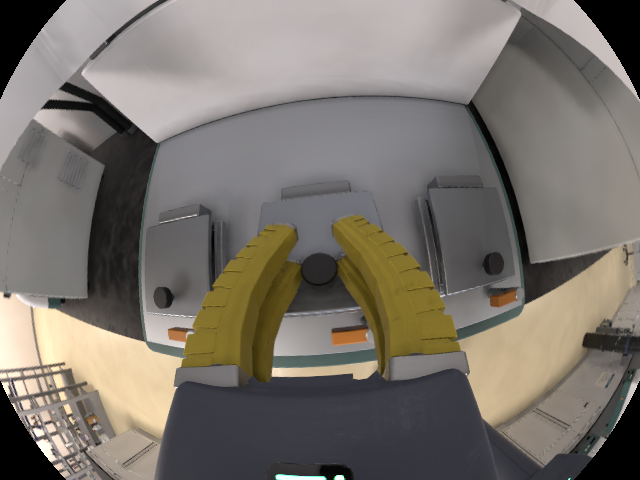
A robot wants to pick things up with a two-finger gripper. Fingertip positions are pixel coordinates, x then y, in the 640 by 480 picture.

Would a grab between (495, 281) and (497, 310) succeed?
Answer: Yes

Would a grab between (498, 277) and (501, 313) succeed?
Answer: Yes

